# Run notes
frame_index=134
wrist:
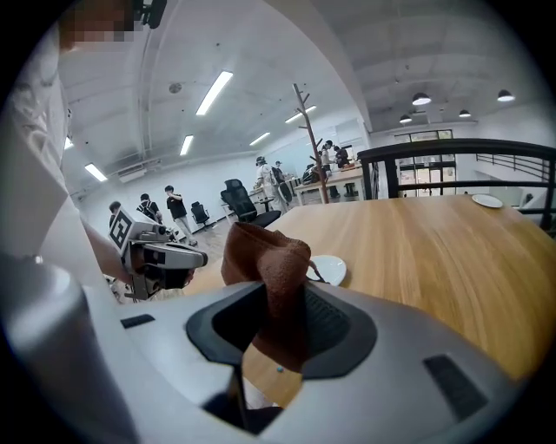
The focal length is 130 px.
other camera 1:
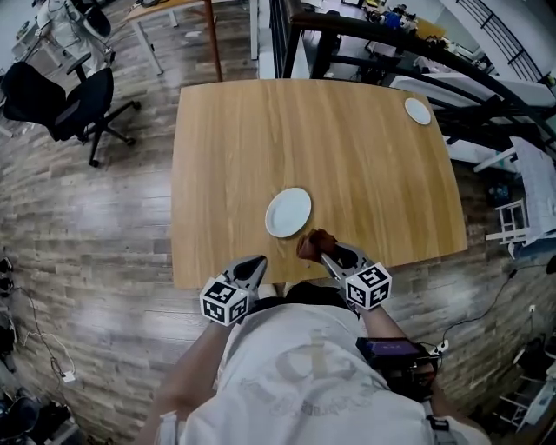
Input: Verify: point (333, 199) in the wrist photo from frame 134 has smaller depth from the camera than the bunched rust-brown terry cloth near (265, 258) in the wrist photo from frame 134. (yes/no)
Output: No.
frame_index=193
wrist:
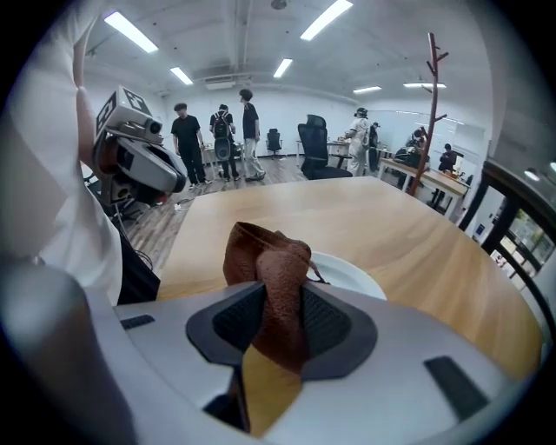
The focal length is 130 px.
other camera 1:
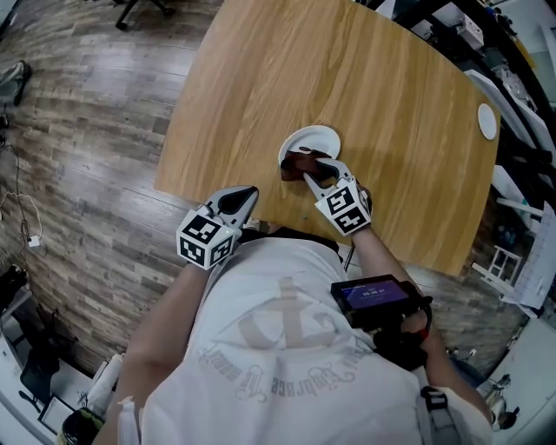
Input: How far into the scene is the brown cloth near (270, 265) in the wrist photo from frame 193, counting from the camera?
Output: 10.8 centimeters.
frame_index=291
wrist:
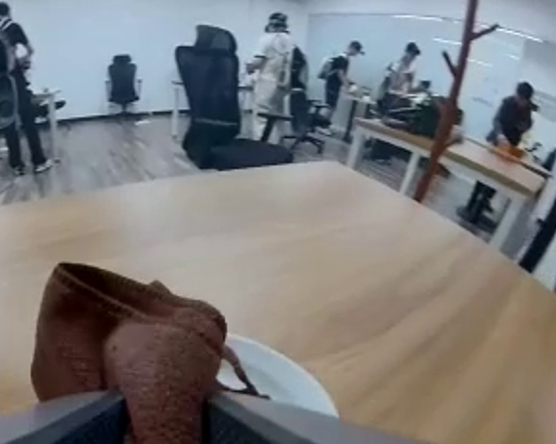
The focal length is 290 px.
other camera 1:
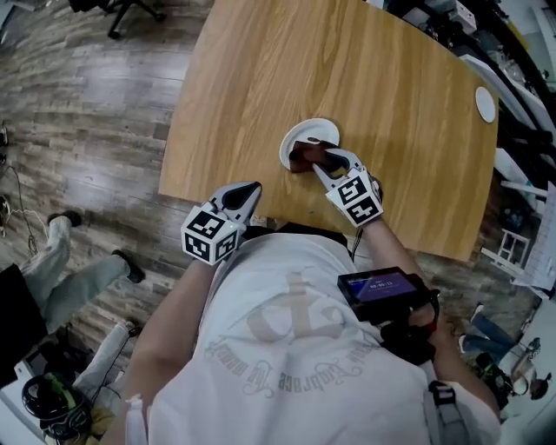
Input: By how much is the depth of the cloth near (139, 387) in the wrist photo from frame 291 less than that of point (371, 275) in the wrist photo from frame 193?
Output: 8.5 centimeters.
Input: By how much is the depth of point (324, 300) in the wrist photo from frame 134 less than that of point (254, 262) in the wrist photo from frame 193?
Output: 5.3 centimeters.
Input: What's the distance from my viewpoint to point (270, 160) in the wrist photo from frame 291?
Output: 160.3 centimeters.
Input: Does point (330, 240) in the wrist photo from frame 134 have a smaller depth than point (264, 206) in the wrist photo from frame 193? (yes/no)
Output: No.
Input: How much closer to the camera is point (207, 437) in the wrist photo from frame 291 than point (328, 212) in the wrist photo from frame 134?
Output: 55.6 centimeters.
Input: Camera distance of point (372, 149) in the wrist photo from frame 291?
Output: 472.0 centimeters.
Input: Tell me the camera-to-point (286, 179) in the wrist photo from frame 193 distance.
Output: 312.3 centimeters.
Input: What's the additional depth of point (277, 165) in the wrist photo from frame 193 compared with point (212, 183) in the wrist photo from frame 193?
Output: 103.0 centimeters.
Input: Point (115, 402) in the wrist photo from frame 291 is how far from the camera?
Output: 7.7 centimeters.
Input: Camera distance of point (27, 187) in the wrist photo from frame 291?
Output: 210.8 centimeters.
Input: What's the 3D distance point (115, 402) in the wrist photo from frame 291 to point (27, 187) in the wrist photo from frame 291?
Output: 310.3 centimeters.
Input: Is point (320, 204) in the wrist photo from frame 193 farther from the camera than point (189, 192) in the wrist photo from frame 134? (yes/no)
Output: No.
